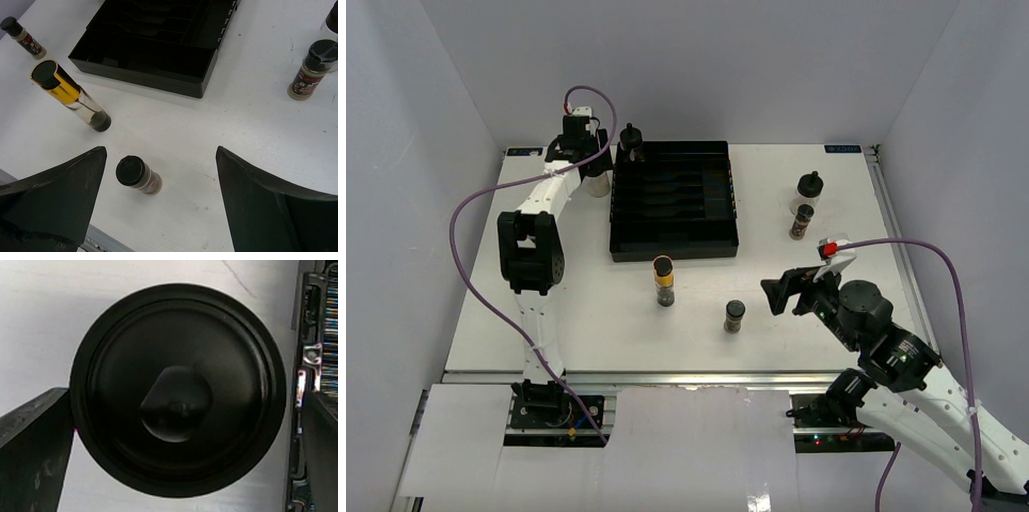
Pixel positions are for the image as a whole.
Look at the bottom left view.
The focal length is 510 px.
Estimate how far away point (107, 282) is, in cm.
25.1
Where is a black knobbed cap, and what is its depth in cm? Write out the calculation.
Pixel: (178, 390)
Edge pixels: (102, 315), (253, 466)
Span in pixels = sqrt((253 - 102)**2 + (466 - 315)**2) = 214 px
Real span ~ 5.8 cm
Distance from the camera = focal length * real span / span in pixels = 510 * 5.8 / 214 = 13.8 cm
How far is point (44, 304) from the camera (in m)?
0.250
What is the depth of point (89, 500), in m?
0.249
